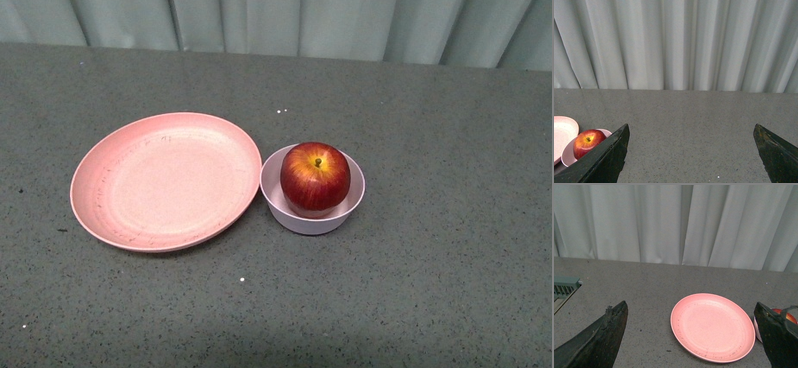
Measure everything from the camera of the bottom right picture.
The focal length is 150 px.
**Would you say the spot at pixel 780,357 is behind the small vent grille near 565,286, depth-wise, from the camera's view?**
no

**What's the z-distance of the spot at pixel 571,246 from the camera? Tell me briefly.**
Close to 70.5 centimeters.

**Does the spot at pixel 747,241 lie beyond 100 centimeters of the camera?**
no

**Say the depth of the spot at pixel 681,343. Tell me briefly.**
The camera is 35.5 centimeters from the spot at pixel 681,343.

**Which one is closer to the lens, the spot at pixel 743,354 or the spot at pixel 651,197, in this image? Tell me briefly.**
It's the spot at pixel 743,354.

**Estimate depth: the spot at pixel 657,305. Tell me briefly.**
I'd estimate 49.5 centimeters.

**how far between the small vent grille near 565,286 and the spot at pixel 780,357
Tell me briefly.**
68.8 centimeters or so.

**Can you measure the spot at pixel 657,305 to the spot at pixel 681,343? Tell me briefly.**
I'd say 17.1 centimeters.

